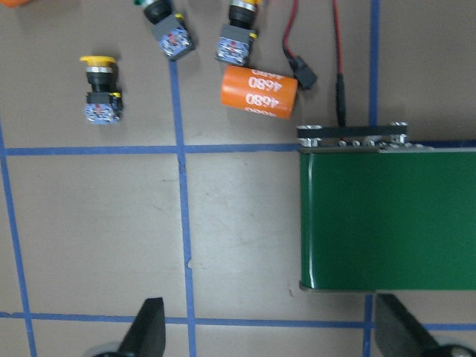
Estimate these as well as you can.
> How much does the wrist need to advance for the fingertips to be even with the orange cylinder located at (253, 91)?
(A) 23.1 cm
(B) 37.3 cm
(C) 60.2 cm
A
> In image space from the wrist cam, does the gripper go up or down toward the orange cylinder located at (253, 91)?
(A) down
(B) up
B
